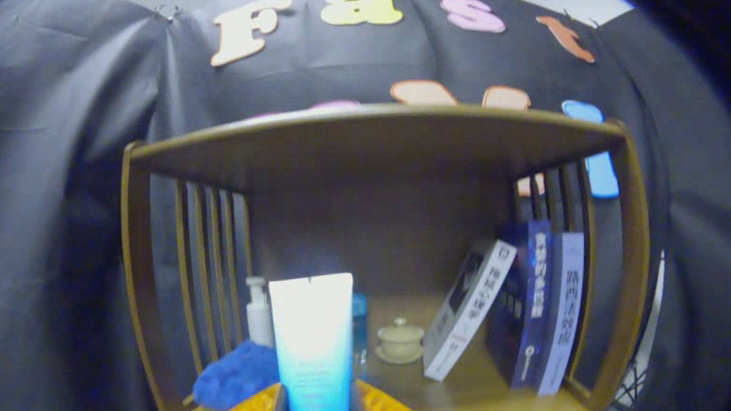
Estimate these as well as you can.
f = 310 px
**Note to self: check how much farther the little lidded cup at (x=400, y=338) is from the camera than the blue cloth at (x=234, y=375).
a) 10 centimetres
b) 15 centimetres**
b)

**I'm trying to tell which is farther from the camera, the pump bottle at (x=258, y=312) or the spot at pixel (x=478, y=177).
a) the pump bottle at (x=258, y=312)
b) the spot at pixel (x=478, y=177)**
b)

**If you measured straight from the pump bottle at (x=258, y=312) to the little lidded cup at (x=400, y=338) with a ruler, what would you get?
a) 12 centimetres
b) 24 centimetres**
b)

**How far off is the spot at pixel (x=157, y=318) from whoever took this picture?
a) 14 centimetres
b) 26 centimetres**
b)

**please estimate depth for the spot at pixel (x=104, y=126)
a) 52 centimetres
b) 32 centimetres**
a)

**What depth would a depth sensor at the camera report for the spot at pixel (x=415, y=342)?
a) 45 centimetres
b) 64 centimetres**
a)

